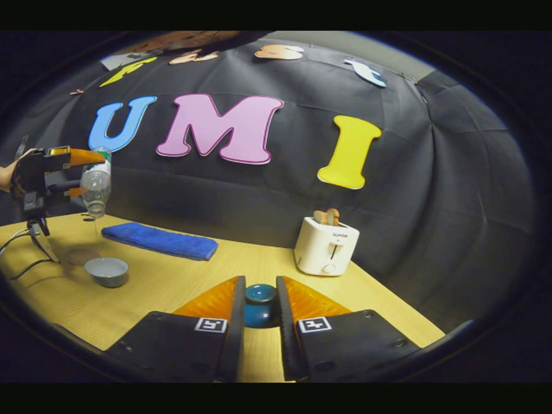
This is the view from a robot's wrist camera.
farther target (the folded blue cloth at x=159, y=240, the spot at pixel x=393, y=102): the spot at pixel x=393, y=102
spatial distance the dark blue teacup lid at x=260, y=295 to the spot at pixel x=130, y=298: 0.256 metres
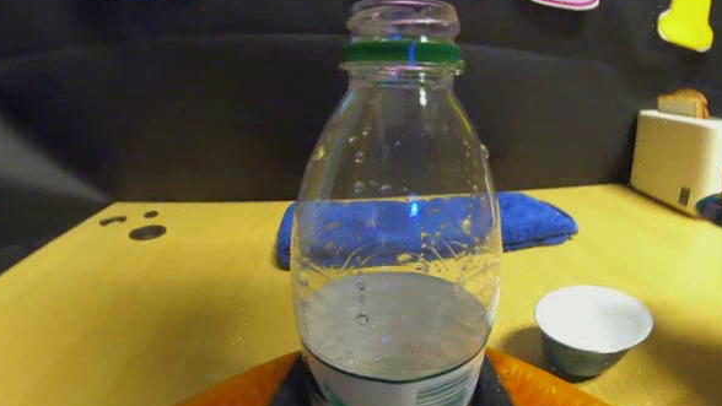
farther target (the wood-grain tabletop at x=87, y=329, the spot at pixel x=225, y=268): the spot at pixel x=225, y=268
spatial distance the wood-grain tabletop at x=87, y=329 to the spot at pixel x=156, y=196: 0.313 metres
